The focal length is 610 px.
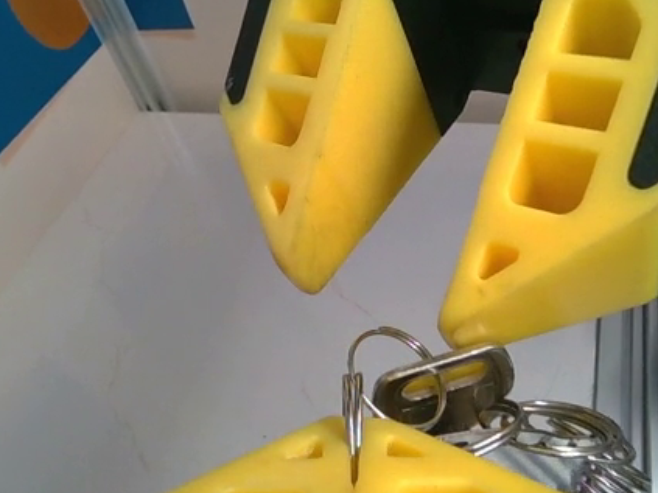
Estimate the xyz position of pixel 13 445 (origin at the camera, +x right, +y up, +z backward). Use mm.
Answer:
(-321, -202, -635)

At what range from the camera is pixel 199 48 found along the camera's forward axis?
0.90m

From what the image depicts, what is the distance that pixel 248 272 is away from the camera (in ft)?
2.36

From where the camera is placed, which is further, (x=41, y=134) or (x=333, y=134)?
(x=41, y=134)

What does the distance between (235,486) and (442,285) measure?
0.59 m

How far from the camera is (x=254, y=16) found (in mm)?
120

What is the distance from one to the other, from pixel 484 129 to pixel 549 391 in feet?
1.21

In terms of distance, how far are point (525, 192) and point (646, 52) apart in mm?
26

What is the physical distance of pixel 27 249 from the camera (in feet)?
2.67

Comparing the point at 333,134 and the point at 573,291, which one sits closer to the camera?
the point at 573,291

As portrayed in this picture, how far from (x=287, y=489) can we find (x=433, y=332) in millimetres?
555

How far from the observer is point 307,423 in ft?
1.91

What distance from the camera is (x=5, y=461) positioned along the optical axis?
2.051 ft

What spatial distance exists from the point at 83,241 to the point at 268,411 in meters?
0.38

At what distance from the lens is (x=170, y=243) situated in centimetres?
77.7

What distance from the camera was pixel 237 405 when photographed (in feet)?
2.00

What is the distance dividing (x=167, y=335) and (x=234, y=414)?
0.442 feet

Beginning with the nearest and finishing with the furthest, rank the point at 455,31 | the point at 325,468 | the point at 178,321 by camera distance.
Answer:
the point at 325,468 < the point at 455,31 < the point at 178,321

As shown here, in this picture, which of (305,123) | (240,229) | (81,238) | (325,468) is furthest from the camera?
(81,238)

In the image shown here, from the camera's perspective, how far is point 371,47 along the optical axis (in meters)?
0.12

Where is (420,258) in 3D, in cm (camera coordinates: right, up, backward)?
(10.2, -1.3, -67.8)

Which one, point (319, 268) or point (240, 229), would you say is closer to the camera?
point (319, 268)

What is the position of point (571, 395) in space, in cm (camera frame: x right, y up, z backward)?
(21.7, -13.3, -54.3)
